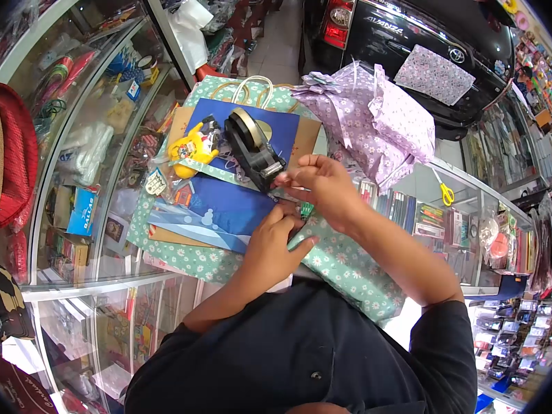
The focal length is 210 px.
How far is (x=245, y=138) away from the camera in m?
0.36

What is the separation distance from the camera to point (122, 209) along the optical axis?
608 millimetres

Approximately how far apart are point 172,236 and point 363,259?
0.37 metres

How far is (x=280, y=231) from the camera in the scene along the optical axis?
316 millimetres

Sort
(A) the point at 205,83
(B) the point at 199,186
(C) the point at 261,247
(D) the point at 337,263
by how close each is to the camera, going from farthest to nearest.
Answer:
(A) the point at 205,83 > (B) the point at 199,186 > (D) the point at 337,263 > (C) the point at 261,247

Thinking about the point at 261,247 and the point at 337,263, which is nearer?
the point at 261,247

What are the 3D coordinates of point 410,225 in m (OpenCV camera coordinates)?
(0.479, 0.069, 0.643)

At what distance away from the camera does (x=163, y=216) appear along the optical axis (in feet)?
1.30

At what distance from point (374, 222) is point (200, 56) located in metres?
0.89

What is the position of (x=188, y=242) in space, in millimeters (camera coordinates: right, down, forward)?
(-178, 74, 403)

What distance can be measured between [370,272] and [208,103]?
508 millimetres

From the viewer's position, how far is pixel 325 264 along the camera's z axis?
34.6cm

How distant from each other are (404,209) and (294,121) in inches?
19.54

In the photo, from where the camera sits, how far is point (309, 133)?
1.471ft

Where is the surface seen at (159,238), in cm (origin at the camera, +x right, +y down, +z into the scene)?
(-24.6, 6.7, 39.8)

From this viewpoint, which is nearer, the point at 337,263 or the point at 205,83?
the point at 337,263

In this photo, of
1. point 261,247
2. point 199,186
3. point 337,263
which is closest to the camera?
point 261,247

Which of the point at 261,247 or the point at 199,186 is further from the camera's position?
the point at 199,186

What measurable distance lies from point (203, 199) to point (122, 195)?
46.4 cm

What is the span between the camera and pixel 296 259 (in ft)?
1.07

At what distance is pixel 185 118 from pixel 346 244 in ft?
1.50

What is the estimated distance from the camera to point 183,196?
0.42 meters

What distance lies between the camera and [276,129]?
0.45 meters
